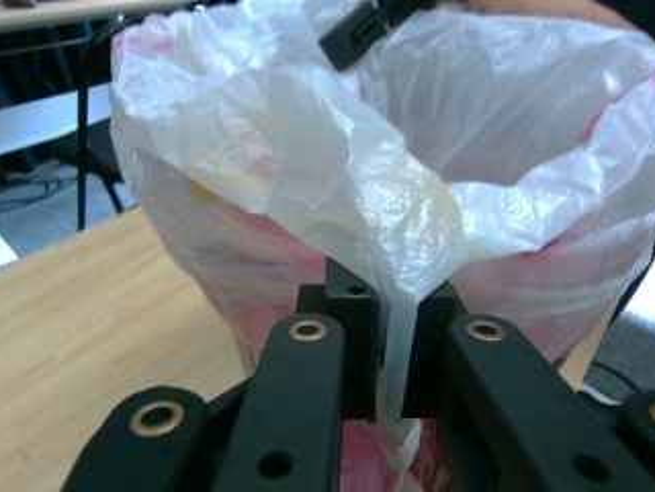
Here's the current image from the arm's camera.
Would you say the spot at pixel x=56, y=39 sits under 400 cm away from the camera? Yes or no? yes
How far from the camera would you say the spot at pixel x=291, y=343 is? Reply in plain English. Maybe 7.1 cm.
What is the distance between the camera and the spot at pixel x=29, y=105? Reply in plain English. The depth is 166.9 cm.
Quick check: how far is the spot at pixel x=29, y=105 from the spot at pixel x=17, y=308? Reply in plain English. The distance is about 153.6 cm.
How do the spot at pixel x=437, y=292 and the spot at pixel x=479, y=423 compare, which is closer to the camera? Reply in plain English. The spot at pixel x=479, y=423 is in front.
